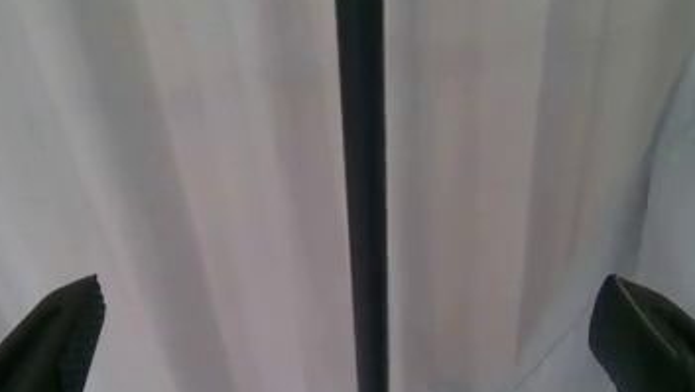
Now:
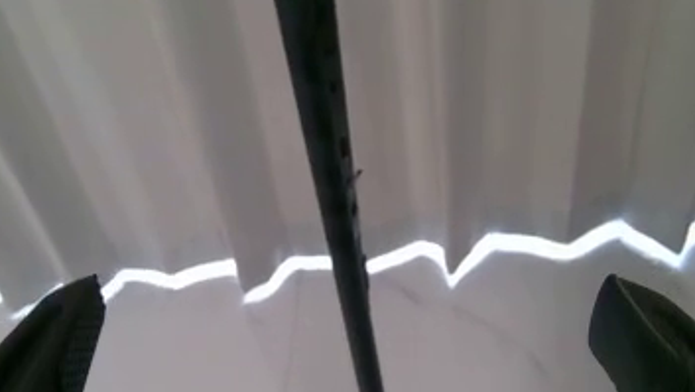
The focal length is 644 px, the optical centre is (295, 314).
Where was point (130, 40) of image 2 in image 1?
[91, 252]
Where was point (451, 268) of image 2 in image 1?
out of view
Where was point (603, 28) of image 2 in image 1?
[536, 239]
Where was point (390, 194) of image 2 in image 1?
[345, 372]
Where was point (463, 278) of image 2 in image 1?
out of view
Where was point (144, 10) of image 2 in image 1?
[107, 228]
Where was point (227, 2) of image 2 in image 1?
[190, 219]
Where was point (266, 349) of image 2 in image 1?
out of view
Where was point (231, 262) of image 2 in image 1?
out of view
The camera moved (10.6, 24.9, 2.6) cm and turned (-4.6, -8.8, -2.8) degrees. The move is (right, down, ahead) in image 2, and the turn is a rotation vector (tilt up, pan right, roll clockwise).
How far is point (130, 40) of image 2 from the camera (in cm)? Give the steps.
In image 1: (91, 252)
Lens distortion: small
Corrected for the turn = (91, 252) rotated by (4.6, 8.8, 2.8) degrees = (198, 195)
Parallax in y = 195 − 40 = 155 px
Pixels from centre = 195 − 314 = -119 px
Depth = (focal length × move down − pixels from centre × move ahead) ÷ parallax = (644 × 24.9 − (-119) × 2.6) ÷ 155 = (16035.6 − (-309.4)) ÷ 155 = 16345 ÷ 155 = 105.5 cm
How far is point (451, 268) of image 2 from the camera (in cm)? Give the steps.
In image 1: out of view, so can't triangulate
Depth ≈ 124.1 cm
